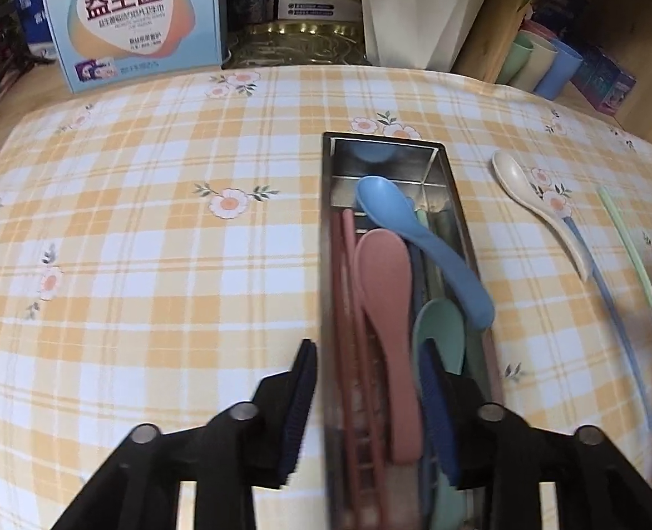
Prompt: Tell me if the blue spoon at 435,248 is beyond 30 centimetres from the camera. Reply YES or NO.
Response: NO

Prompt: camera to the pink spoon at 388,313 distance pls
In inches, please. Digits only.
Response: 8.0

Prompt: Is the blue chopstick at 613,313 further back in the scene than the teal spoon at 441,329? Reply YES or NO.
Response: YES

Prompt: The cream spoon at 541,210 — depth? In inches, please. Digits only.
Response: 10.2

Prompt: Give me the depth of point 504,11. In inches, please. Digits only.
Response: 11.2

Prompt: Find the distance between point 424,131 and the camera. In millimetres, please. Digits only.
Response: 322

